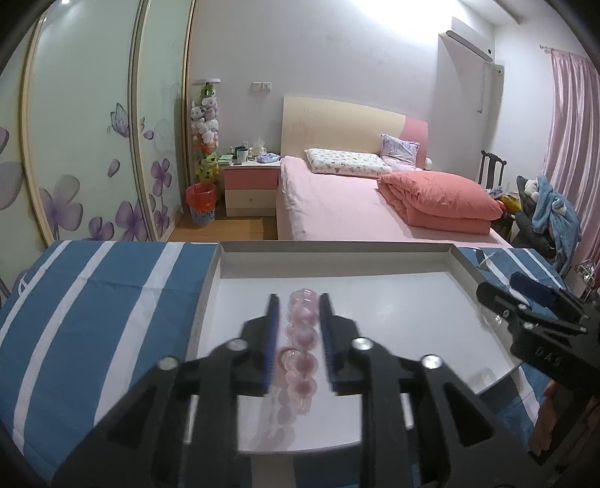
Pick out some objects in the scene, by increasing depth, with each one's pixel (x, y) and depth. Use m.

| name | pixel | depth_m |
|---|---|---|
| white rectangular tray | [416, 300] | 0.235 |
| red folded quilt | [433, 200] | 0.976 |
| pink bed | [311, 206] | 1.146 |
| plush toy | [208, 91] | 1.428 |
| plush toy | [209, 103] | 1.469 |
| plush toy | [197, 112] | 1.485 |
| plush toy | [202, 127] | 1.553 |
| white patterned pillow | [321, 161] | 1.595 |
| plush toy | [207, 137] | 1.603 |
| red trash bin | [201, 198] | 1.622 |
| plush toy | [207, 171] | 1.736 |
| pink nightstand | [250, 187] | 1.759 |
| white patterned pillow | [392, 148] | 1.854 |

